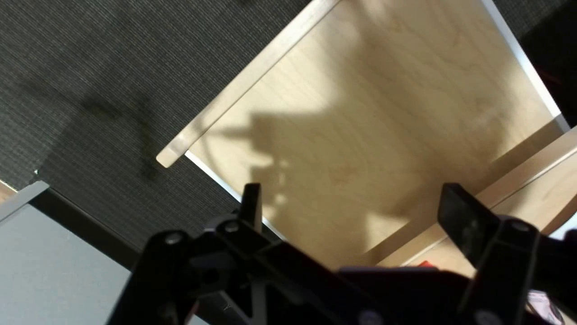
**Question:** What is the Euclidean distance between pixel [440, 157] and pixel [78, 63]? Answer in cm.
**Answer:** Roughly 110.2 cm

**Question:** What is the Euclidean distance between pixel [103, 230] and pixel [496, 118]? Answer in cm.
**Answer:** Roughly 135.6 cm

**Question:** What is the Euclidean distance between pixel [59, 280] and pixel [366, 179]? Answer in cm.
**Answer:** Roughly 113.7 cm

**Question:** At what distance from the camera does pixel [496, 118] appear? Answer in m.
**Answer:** Roughly 0.369 m

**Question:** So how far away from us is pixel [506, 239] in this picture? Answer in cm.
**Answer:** Roughly 10.7 cm

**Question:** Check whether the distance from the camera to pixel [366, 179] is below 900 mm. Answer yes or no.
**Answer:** Yes

